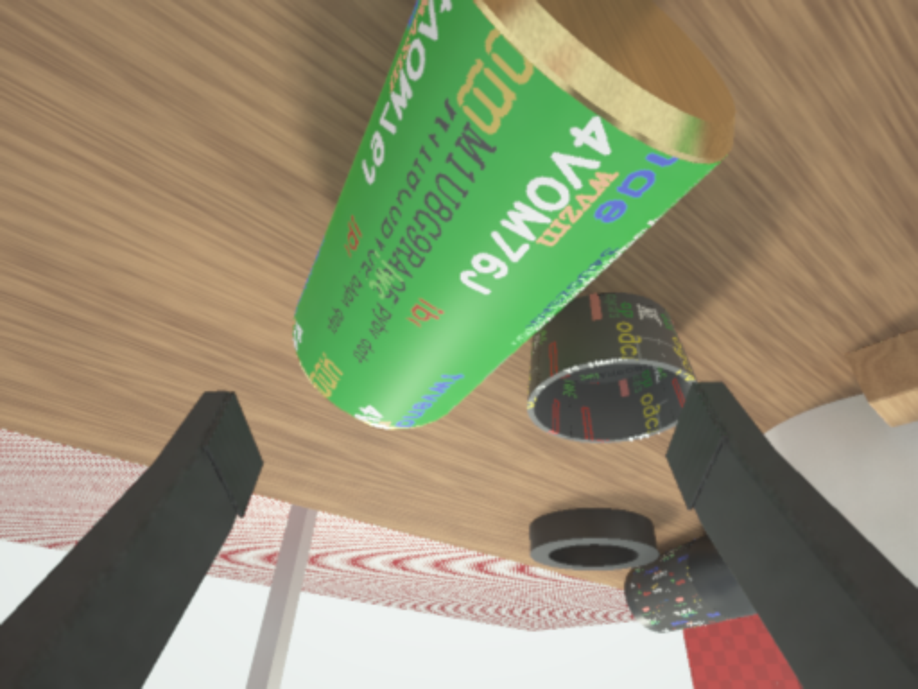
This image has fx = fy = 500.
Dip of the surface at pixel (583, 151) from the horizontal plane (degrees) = 7 deg
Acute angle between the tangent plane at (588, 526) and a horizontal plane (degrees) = 90 deg
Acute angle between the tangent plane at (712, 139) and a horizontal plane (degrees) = 55 deg
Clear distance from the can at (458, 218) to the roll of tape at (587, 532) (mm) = 262 millimetres
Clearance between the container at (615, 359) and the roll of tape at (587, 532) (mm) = 193 millimetres
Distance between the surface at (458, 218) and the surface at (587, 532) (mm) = 357 millimetres
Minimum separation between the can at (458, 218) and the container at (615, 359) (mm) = 27 millimetres
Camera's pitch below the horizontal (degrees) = 36 deg
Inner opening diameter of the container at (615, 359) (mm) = 62 millimetres
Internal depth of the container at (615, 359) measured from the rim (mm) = 29 millimetres
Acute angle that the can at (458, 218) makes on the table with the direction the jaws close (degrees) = 62 deg
